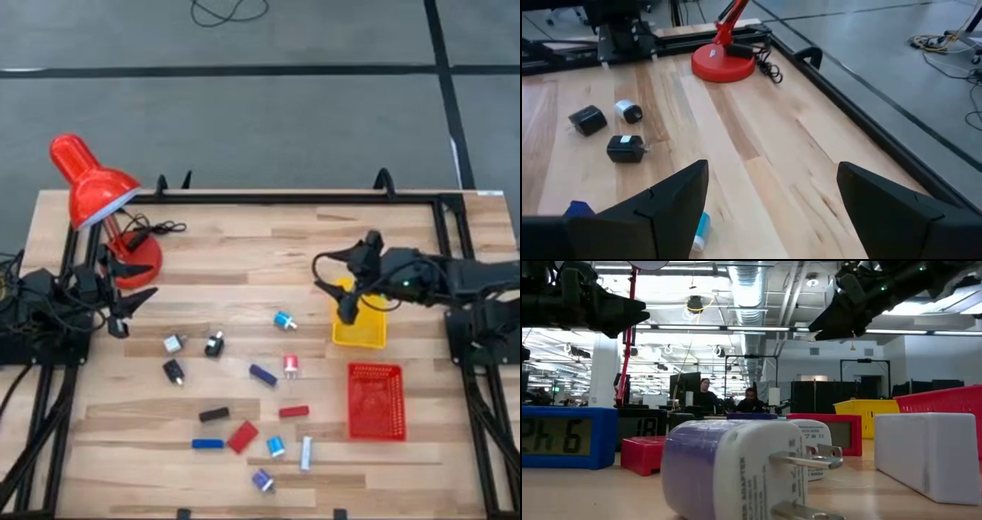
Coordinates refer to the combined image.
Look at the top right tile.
How far ahead along the tool axis is the small white-and-grey cylinder at (x=628, y=111) from the TCP?
(A) 43.0 centimeters
(B) 67.0 centimeters
(C) 27.6 centimeters
(D) 17.8 centimeters
C
My fingers vs the small white-and-grey cylinder at (x=628, y=111): how far apart, left to right?
(A) left 21.6 centimeters
(B) right 21.6 centimeters
A
